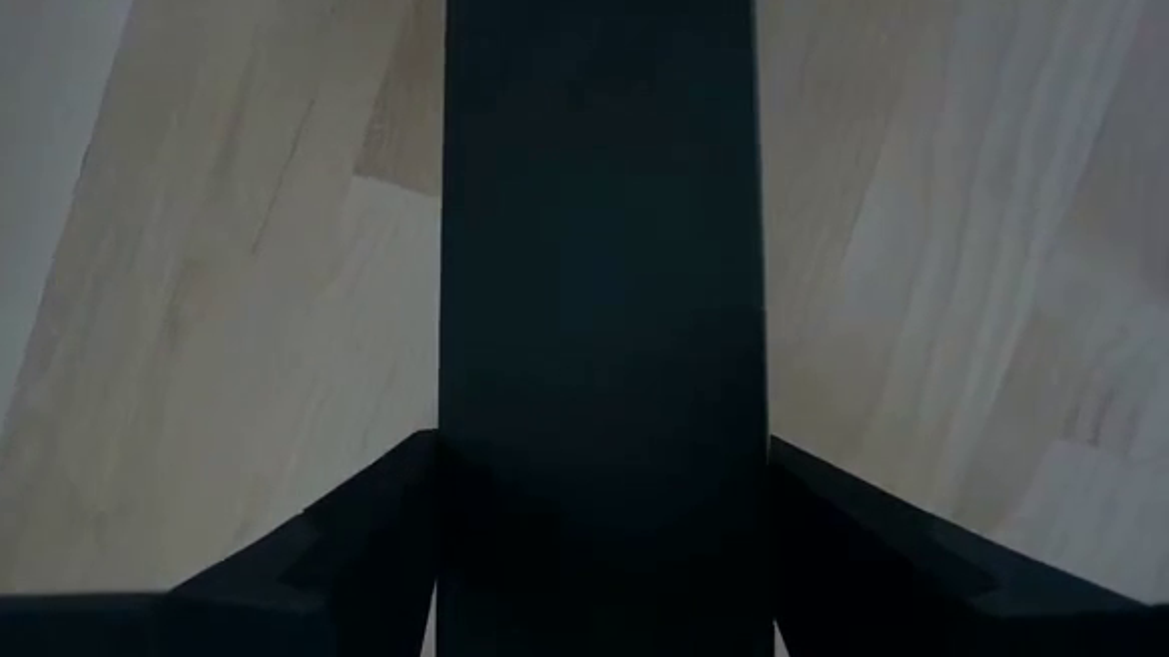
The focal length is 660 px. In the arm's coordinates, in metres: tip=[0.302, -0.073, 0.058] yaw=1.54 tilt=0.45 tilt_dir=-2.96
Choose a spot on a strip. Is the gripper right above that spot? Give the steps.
Strip: at (601, 285)
Going straight down, the gripper lands at: (596, 458)
Error right in the image ≈ 0.001 m
Error up in the image ≈ 0.026 m
Image right, in the arm's axes = (cos(yaw), sin(yaw)) = (cos(1.54), sin(1.54)) = (0.031, 1.000)
Image up, in the arm's axes = (-sin(yaw), cos(yaw)) = (-1.000, 0.031)
Move = error right · image right + error up · image up = 0.001 · (0.031, 1.000) + 0.026 · (-1.000, 0.031) = (-0.026, 0.002) m
Target = tip + move = (0.302, -0.073) + (-0.026, 0.002) = (0.276, -0.071) m
Distance to move = √((-0.026)² + 0.002²) = 0.026 m
Lined up (within 0.02 m)? 0.026 ≥ 0.02, so no
